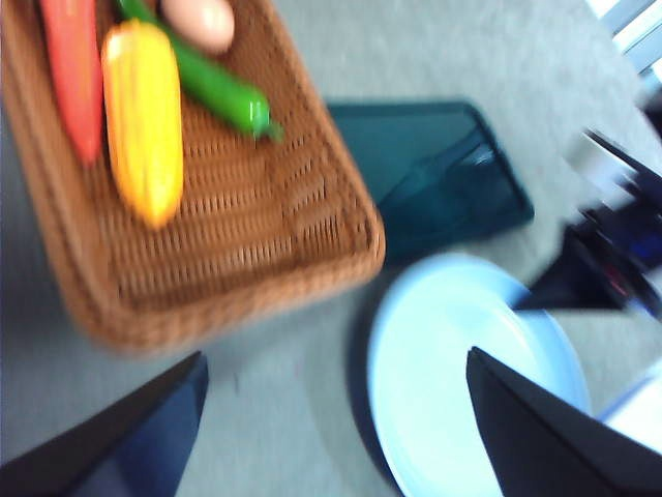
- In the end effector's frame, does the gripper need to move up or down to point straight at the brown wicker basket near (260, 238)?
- down
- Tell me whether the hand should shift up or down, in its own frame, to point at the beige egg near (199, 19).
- up
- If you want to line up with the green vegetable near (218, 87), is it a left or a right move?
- left
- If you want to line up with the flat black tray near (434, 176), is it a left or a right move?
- right
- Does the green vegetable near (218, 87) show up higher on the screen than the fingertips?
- yes
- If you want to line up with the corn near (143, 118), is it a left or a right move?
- left
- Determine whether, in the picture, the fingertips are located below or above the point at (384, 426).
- above
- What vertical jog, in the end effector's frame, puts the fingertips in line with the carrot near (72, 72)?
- 0.071 m up
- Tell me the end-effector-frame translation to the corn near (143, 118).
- 0.119 m left, 0.045 m up, 0.189 m forward
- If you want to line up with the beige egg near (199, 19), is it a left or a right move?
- left
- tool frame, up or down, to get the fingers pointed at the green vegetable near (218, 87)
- up
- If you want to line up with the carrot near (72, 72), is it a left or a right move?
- left
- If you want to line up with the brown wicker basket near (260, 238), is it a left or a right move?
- left
